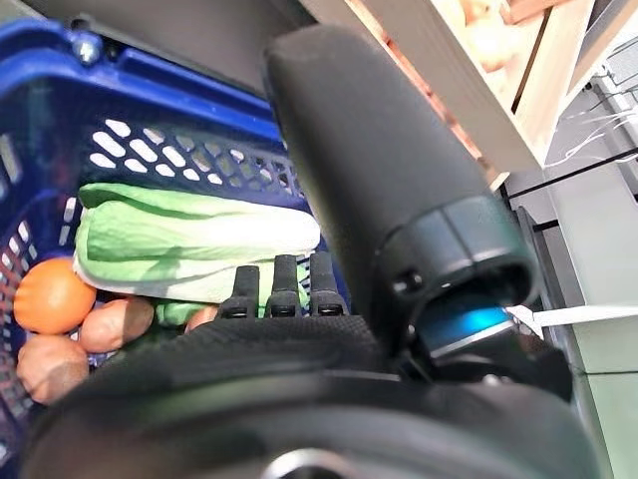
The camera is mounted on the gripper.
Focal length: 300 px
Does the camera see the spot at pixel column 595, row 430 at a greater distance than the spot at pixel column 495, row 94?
yes
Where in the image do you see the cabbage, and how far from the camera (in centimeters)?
column 190, row 235, 32.6cm
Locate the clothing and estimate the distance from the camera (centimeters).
I'd need a view that shows the clothing, and this one doesn't.
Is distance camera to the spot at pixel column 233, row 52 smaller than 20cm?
no
